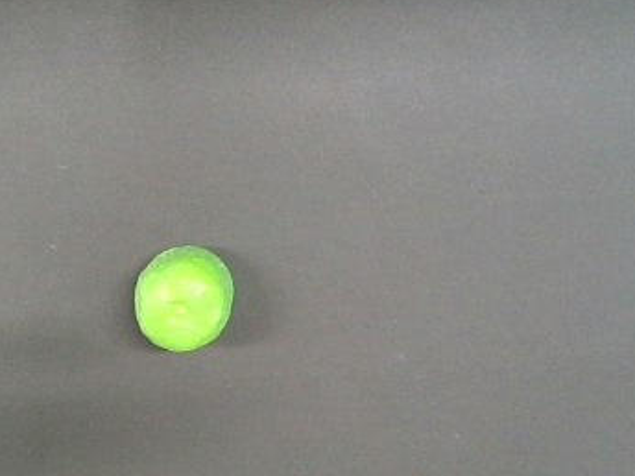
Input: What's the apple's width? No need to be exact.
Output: 7 centimetres
